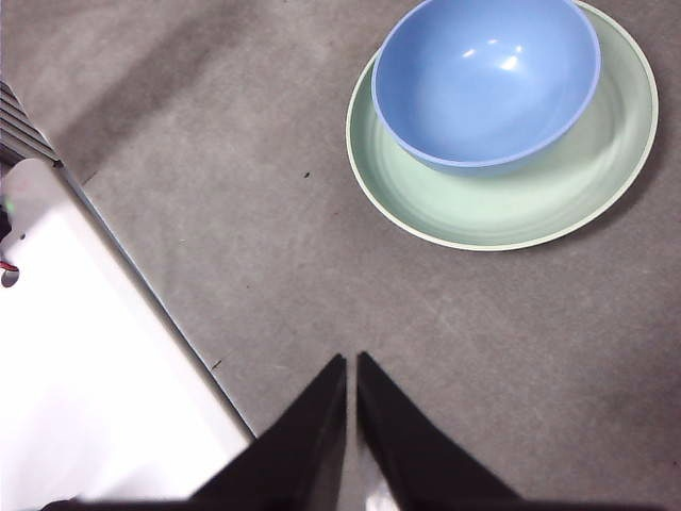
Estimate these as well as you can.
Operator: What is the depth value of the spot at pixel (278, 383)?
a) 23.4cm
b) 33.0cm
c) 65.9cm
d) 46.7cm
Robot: b) 33.0cm
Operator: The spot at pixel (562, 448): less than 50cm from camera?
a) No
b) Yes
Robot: b) Yes
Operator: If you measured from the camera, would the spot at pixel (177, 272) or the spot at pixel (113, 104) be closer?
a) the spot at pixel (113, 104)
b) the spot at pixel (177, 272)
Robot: b) the spot at pixel (177, 272)
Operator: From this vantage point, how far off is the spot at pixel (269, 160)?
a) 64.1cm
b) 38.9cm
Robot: b) 38.9cm
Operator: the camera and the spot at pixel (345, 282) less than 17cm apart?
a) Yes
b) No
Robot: b) No
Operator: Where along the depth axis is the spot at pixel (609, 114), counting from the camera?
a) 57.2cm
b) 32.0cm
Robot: b) 32.0cm
